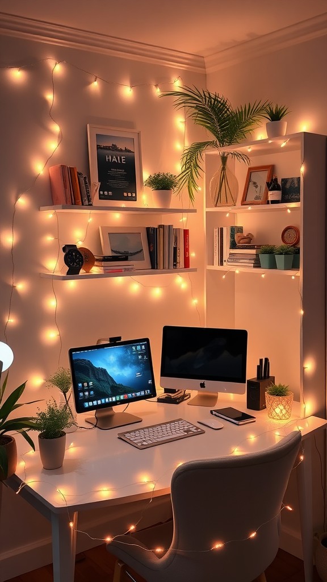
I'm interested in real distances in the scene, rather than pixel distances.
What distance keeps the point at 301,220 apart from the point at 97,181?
1054 mm

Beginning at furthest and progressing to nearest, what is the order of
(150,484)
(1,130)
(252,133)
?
(252,133), (1,130), (150,484)

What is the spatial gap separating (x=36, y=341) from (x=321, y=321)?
1.43 m

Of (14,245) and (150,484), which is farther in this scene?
(14,245)

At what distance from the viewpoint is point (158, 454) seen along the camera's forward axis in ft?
7.39

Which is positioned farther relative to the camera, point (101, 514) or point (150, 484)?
point (101, 514)

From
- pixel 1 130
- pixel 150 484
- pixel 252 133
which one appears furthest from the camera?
pixel 252 133

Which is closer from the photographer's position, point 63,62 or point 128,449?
point 128,449

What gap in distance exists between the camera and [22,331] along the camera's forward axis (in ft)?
8.99

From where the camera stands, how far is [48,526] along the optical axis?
2.86 meters

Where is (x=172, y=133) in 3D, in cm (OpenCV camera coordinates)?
(5, -91, 324)

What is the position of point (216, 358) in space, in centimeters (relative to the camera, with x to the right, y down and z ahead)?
(27, 35, 287)

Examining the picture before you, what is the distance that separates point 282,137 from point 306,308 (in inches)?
32.5

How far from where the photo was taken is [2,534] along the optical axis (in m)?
2.73

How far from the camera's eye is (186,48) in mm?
3092

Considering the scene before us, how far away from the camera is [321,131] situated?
2.75 metres

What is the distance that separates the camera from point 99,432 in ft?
8.24

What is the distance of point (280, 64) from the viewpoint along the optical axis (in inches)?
115

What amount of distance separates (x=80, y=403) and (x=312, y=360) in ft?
3.75

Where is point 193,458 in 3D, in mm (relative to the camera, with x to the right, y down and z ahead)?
(118, 663, 2211)

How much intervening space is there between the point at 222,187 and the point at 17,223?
1.12m

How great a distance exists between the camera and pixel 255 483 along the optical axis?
5.81 ft

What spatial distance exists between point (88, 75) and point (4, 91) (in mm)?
488
